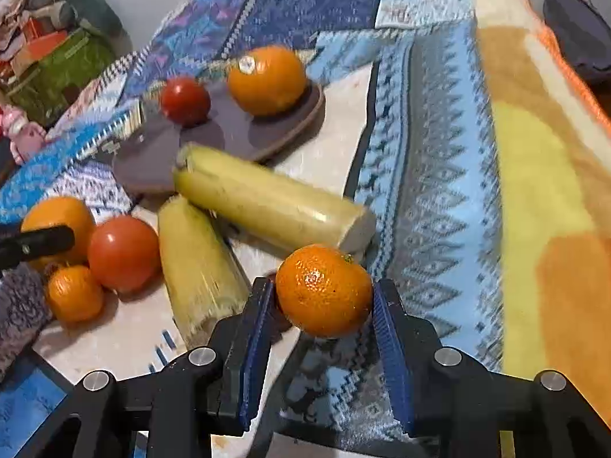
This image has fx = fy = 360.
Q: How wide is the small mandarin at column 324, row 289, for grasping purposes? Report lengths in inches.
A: Roughly 1.3in
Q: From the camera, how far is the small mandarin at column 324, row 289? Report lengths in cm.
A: Roughly 10.6cm
